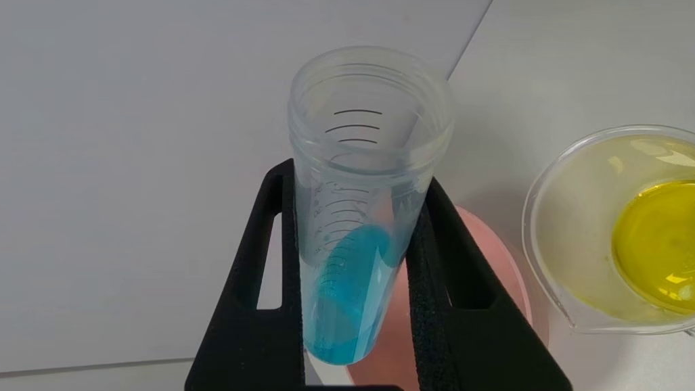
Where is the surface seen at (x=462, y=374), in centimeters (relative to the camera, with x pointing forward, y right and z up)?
(6.8, 1.7, -2.7)

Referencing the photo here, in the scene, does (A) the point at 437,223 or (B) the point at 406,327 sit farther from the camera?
(B) the point at 406,327

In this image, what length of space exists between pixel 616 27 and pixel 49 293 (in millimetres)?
417

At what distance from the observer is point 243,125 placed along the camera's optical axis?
0.978 ft

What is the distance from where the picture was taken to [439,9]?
339 millimetres

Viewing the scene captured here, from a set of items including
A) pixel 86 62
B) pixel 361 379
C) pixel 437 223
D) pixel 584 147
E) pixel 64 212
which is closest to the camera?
pixel 437 223

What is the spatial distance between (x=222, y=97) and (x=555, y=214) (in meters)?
0.233

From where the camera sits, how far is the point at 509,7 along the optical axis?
1.150 ft

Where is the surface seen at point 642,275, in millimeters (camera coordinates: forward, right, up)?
(260, 166, -45)

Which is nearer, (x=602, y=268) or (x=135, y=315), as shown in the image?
(x=602, y=268)

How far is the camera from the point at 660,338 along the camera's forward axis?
0.844ft

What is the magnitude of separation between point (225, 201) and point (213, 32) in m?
0.124

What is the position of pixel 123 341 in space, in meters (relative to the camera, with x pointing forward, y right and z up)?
(0.336, -0.180, -0.118)

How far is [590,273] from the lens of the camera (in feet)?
0.905

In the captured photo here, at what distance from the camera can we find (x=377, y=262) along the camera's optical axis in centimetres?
11.0

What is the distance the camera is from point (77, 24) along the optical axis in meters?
0.216

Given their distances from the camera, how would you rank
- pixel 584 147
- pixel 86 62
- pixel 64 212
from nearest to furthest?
pixel 584 147 → pixel 86 62 → pixel 64 212

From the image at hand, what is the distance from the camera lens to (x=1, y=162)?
0.751ft

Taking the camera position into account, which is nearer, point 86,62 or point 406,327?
point 86,62

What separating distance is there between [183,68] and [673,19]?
296mm

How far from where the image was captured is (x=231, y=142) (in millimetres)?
300

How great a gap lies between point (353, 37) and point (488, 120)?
12.4 cm

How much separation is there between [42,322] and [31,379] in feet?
0.184
